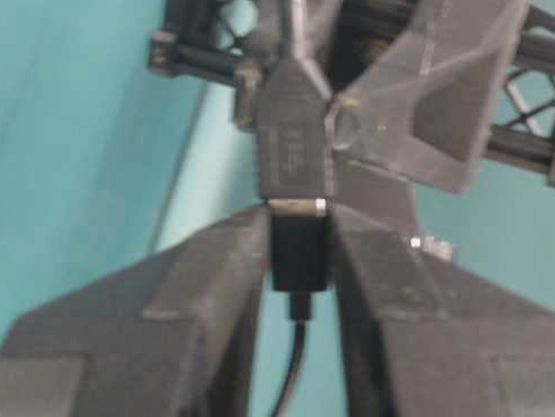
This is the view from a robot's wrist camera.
In three-dimensional space, how far apart are point (457, 216) and point (292, 266)?
Answer: 452mm.
I'm trying to tell which is farther from the camera, point (538, 253) or point (312, 248).
Answer: Point (538, 253).
Which sits in front relative to the camera, point (457, 216) or point (292, 266)?
Answer: Point (292, 266).
What's the depth to point (468, 226)?
Answer: 585mm.
